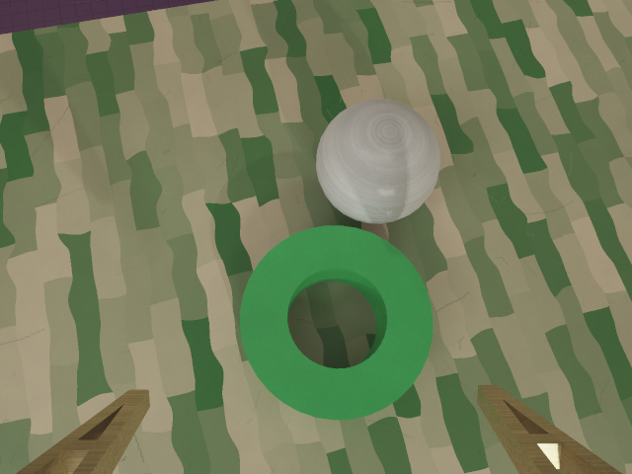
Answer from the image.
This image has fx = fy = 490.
Of the spot at pixel (x=16, y=24) and the ball at (x=377, y=161), the one with the larger depth is the spot at pixel (x=16, y=24).
From the lens, the spot at pixel (x=562, y=47) is about 9 in away.
Of the spot at pixel (x=378, y=38) and the spot at pixel (x=524, y=265), the more remote from the camera is the spot at pixel (x=378, y=38).
